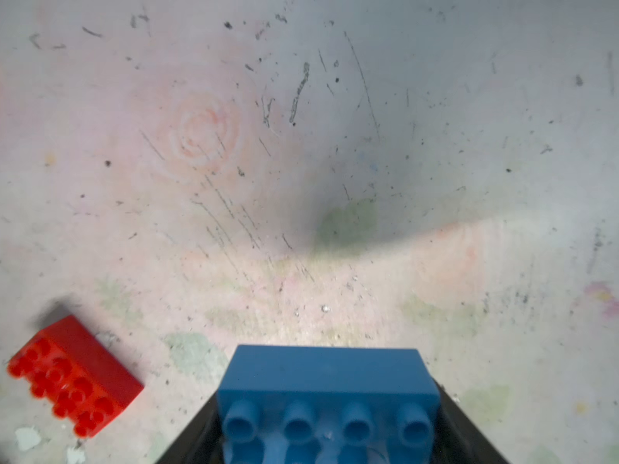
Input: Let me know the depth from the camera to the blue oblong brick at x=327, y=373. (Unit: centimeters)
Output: 7.2cm
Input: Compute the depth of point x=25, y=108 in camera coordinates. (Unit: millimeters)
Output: 160mm
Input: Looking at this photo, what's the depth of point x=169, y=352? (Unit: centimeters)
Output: 17.5cm
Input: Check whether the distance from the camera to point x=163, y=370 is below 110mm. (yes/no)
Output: No
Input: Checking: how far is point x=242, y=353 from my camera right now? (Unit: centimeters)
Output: 7.8cm
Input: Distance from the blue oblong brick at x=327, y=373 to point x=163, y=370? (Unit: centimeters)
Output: 15.6cm
